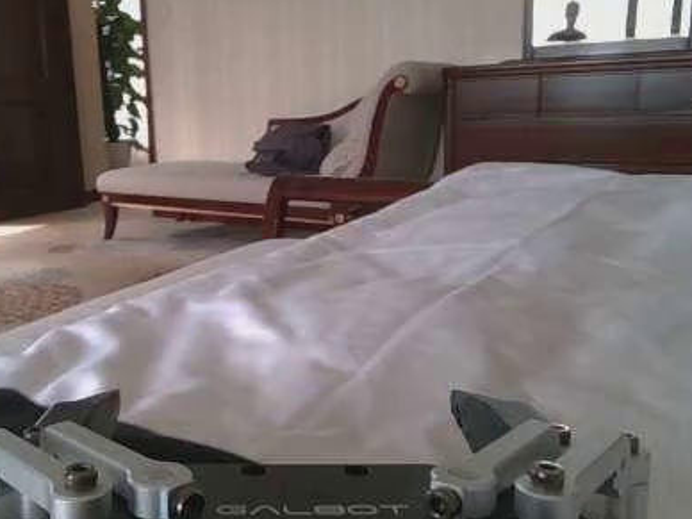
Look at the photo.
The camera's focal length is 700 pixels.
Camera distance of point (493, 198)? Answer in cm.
113 cm from the camera.
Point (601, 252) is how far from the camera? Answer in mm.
It's 751 mm away.
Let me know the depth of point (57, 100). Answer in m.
It's 4.75 m away.
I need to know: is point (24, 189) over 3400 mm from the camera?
yes
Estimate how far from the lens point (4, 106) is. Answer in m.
Close to 4.39 m.
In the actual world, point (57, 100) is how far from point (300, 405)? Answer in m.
I get 4.95 m.
